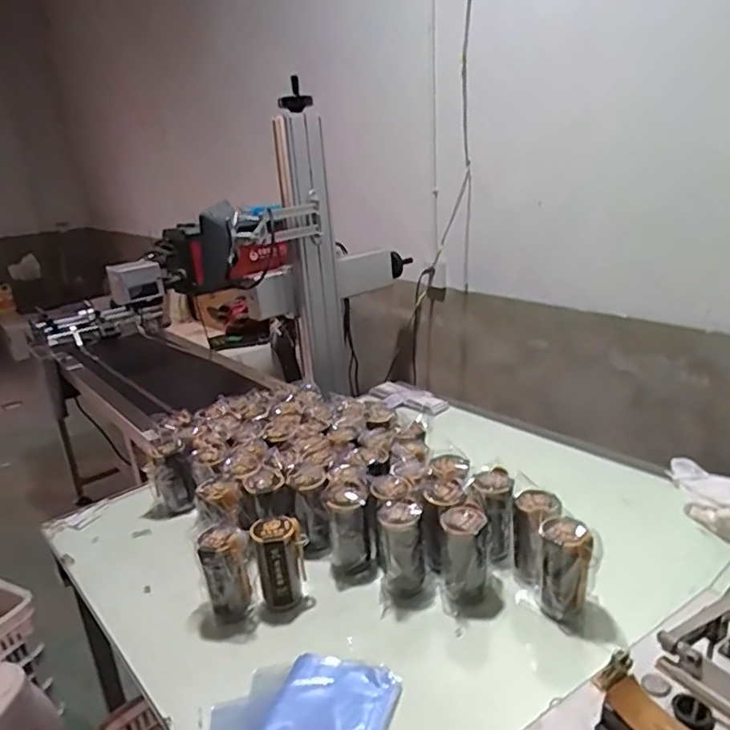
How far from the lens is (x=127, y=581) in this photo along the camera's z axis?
39.68 inches

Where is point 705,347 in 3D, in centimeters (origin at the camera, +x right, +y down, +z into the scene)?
(79.0, -4.0, 138.9)

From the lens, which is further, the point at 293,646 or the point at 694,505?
the point at 694,505

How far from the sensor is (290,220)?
1.566 metres

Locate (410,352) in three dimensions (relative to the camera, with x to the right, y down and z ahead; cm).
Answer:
(15.9, -4.4, 210.0)

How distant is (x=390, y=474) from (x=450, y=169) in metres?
1.096

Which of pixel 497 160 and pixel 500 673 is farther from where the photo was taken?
pixel 497 160

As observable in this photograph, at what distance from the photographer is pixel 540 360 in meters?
1.837

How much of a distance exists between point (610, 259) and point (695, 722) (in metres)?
1.502

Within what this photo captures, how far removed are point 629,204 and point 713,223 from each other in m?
0.226

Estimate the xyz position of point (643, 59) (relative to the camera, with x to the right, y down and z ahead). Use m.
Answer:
(0.714, -0.782, 1.533)

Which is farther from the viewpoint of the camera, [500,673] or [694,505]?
[694,505]

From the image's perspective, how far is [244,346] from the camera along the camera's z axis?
2.340 m

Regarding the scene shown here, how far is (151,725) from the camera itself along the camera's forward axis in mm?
1159

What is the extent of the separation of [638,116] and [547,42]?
31.4 cm

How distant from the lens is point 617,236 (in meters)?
1.780

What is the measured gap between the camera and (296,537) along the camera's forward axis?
35.58 inches

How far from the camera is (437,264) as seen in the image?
188.9 centimetres

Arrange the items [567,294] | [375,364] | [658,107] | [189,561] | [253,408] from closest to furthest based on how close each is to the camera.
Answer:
[189,561]
[253,408]
[658,107]
[567,294]
[375,364]

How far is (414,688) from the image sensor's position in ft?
2.765

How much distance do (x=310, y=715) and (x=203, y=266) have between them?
1.070 metres

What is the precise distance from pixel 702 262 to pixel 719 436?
556mm

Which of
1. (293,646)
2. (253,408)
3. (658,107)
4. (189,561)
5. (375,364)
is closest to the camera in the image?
(293,646)
